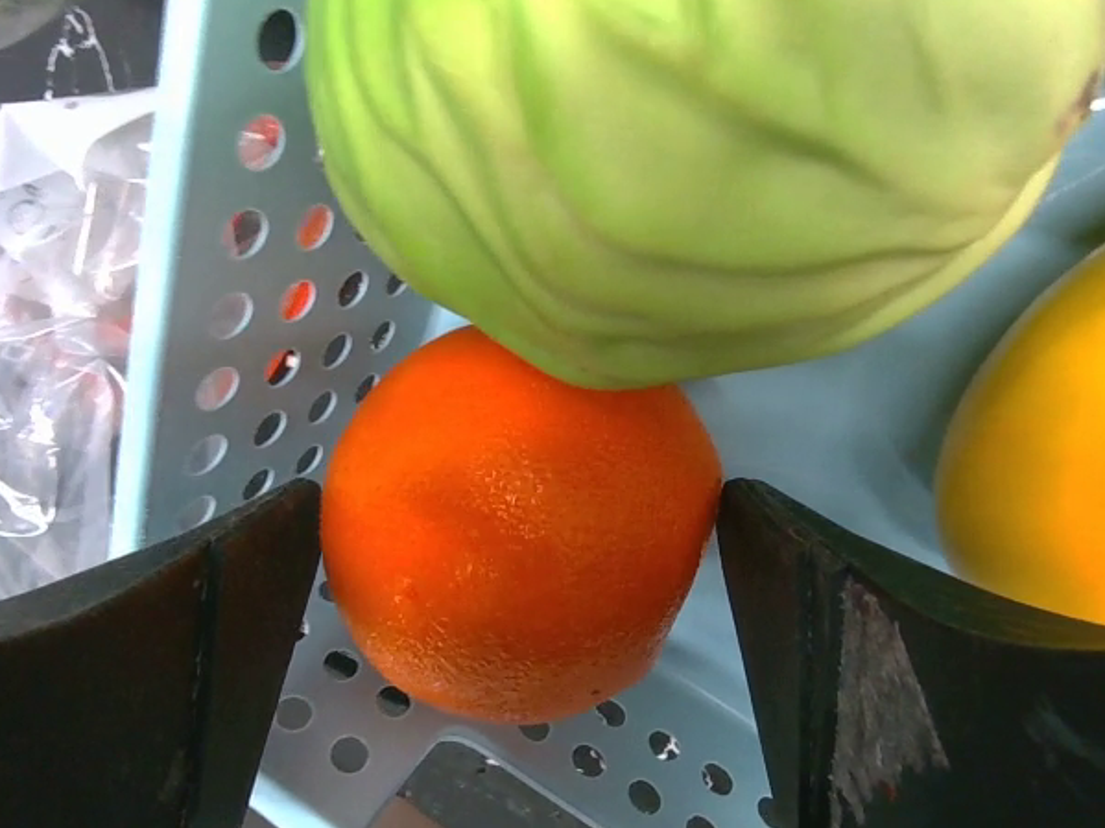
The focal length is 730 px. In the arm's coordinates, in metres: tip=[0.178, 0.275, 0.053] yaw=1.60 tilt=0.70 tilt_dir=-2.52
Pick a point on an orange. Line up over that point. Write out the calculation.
Orange: pixel (519, 515)
Going straight down, the gripper lands at: (520, 492)
Offset right in the picture ≈ 0.016 m
Offset up in the picture ≈ 0.013 m (measured in the arm's xy plane; from this camera angle, the point appears below the landing spot)
Picture right, in the arm's axes = (cos(yaw), sin(yaw)) = (cos(1.60), sin(1.60)) = (-0.029, 1.000)
Picture up, in the arm's axes = (-sin(yaw), cos(yaw)) = (-1.000, -0.029)
Move = offset right * picture right + offset up * picture up = 0.016 * (-0.029, 1.000) + 0.013 * (-1.000, -0.029) = (-0.013, 0.016) m
New position = tip + move = (0.178, 0.275) + (-0.013, 0.016) = (0.165, 0.291) m
Length of the move = sqrt((-0.013)^2 + 0.016^2) = 0.021 m
Lined up before moving (within 0.02 m)? 0.021 >= 0.02, so no
